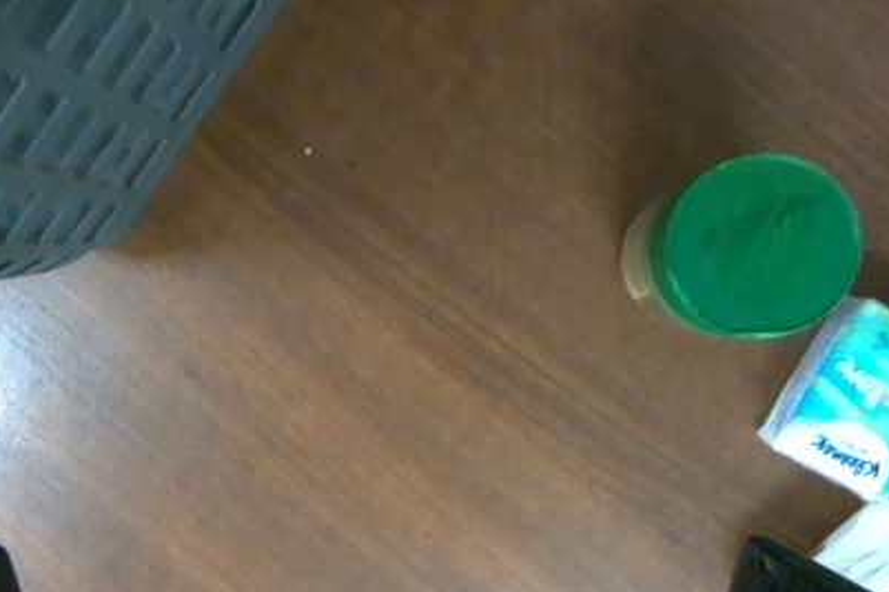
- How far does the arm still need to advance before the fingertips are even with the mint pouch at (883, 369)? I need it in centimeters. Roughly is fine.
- Roughly 19 centimeters
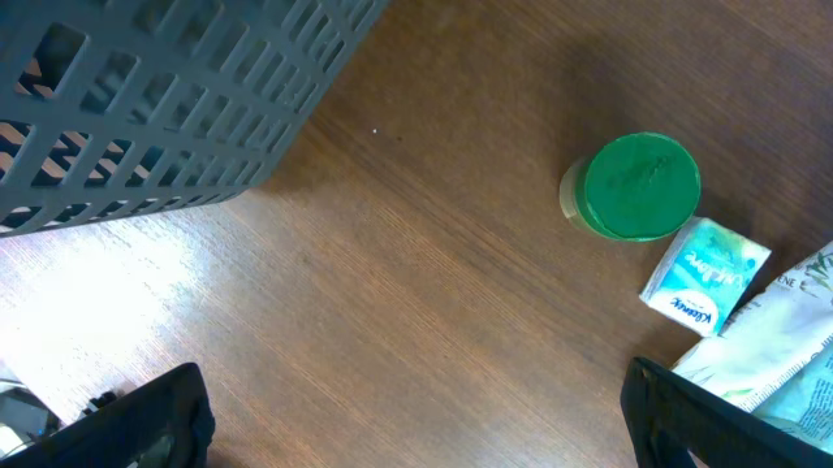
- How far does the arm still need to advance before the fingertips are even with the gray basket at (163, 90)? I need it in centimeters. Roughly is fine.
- Roughly 12 centimeters
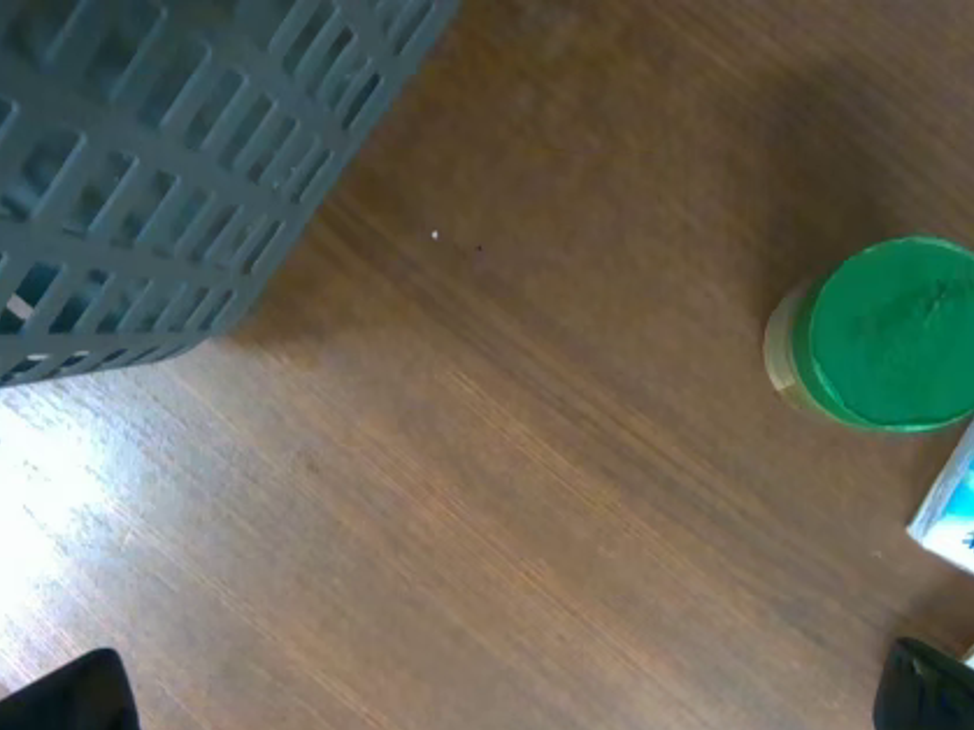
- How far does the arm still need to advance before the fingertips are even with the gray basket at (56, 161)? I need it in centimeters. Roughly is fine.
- Roughly 12 centimeters
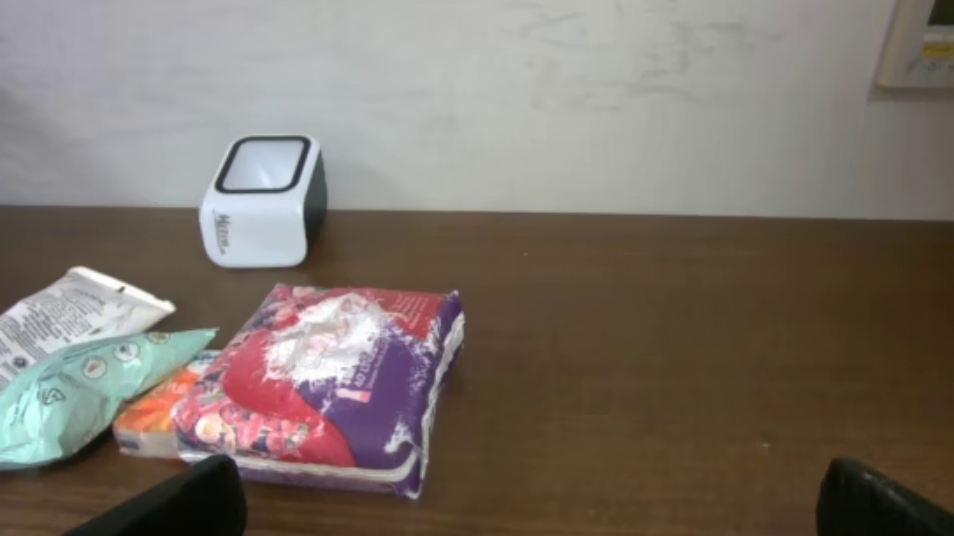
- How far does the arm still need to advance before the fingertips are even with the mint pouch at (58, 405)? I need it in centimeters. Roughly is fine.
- Roughly 16 centimeters
